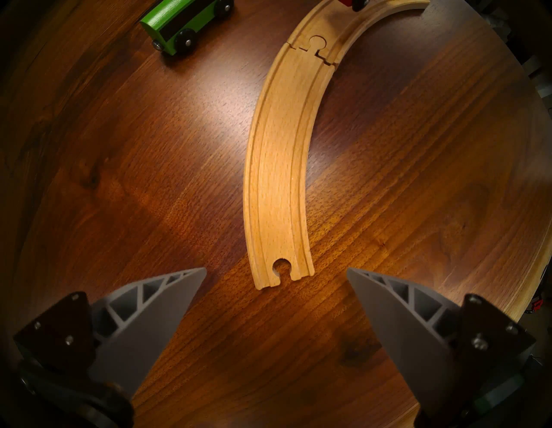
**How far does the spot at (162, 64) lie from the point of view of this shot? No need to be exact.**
Roughly 14 centimeters from the viewpoint.

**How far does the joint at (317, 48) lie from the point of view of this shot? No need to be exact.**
Roughly 13 centimeters from the viewpoint.

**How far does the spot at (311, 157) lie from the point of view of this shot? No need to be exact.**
Roughly 14 centimeters from the viewpoint.

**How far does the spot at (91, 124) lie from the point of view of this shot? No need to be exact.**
Roughly 14 centimeters from the viewpoint.

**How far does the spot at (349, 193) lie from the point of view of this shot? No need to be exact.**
Roughly 14 centimeters from the viewpoint.

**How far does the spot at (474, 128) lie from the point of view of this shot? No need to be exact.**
Roughly 14 centimeters from the viewpoint.

